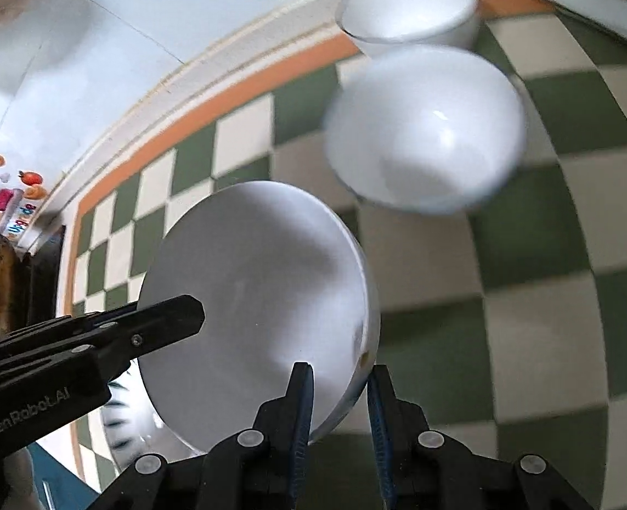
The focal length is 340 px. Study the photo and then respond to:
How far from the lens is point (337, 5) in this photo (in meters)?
0.295

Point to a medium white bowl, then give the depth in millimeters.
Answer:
(426, 126), 214 millimeters

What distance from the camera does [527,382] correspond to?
0.532ft

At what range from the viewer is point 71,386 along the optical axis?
0.076m

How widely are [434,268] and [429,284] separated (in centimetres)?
1.1

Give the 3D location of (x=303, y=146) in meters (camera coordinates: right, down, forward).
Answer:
(-0.009, -0.094, 0.288)

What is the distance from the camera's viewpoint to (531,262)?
178 millimetres

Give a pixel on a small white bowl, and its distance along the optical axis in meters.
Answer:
(410, 13), 0.226 meters

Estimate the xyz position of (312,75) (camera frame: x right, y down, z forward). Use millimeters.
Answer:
(-4, -180, 308)

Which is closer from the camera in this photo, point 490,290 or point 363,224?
point 490,290

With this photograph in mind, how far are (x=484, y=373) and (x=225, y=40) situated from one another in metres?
0.423

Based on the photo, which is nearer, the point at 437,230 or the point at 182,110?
the point at 437,230

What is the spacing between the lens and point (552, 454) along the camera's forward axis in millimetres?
141

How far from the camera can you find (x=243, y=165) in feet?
1.050

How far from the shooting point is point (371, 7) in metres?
0.228

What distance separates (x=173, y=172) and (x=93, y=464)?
0.458 meters

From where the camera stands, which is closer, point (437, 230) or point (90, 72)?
point (437, 230)

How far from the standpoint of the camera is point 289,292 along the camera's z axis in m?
0.165

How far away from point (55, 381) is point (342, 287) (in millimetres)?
121
